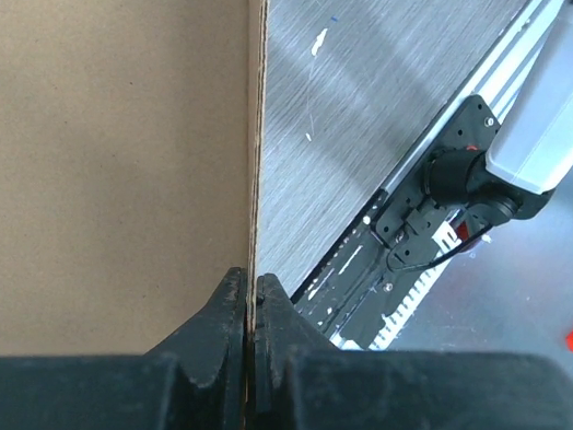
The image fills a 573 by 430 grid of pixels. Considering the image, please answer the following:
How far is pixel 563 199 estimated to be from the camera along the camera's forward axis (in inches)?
25.21

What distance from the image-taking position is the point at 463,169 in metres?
0.473

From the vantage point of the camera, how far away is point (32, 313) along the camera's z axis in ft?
0.548

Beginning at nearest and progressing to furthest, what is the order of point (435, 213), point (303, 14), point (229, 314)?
point (229, 314) → point (303, 14) → point (435, 213)

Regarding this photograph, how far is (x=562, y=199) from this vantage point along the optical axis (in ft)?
2.096

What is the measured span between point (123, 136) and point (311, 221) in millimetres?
321

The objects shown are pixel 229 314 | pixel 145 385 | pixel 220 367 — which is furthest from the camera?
pixel 229 314

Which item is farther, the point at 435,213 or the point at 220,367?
the point at 435,213

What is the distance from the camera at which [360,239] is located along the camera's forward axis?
50.3 cm

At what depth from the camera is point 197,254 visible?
17.7 cm

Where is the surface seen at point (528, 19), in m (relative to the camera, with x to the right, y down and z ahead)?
(0.285, -0.232, 0.577)

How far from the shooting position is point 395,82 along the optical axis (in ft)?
1.650

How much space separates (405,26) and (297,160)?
0.608 feet

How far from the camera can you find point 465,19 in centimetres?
53.5

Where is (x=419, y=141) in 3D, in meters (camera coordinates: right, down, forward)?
(0.144, -0.080, 0.527)

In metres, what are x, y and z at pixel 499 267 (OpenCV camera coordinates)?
(0.262, 0.065, 0.601)

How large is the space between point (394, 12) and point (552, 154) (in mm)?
238

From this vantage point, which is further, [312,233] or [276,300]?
[312,233]

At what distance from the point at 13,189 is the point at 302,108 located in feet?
1.083

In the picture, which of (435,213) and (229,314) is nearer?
(229,314)

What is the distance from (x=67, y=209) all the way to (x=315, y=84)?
13.25 inches

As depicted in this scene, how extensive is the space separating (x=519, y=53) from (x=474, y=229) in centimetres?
21.6

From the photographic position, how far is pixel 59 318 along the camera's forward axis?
0.555ft
